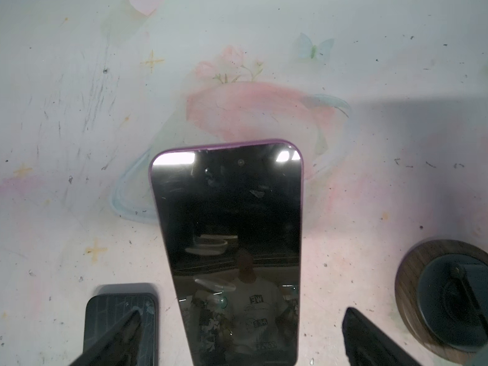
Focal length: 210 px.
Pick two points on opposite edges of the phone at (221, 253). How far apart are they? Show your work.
True size ≈ 6.9 cm
Endpoints: (167, 254), (299, 252)
Size in pixels = √((299 - 167)² + (254 - 252)²) = 132 px
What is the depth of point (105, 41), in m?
0.28
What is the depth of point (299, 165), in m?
0.09
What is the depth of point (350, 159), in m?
0.21
